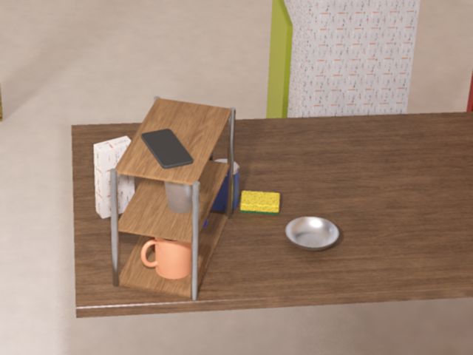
| closer one (the box located at (103, 166), the spot at (471, 88)) | the box located at (103, 166) |
| range to the mug located at (169, 257) | 9 feet |
| the bowl located at (312, 233) depth | 10 feet |
| estimated depth of the spot at (194, 256) | 9 feet |
| the phone located at (166, 149) camera depth | 9 feet |
